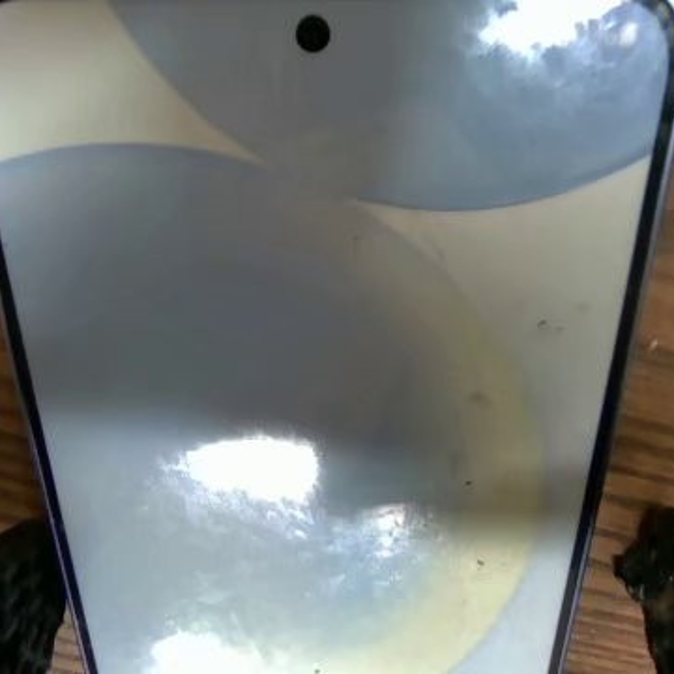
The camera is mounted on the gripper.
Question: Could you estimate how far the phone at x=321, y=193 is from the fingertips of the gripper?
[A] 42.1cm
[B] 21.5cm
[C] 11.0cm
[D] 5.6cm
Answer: D

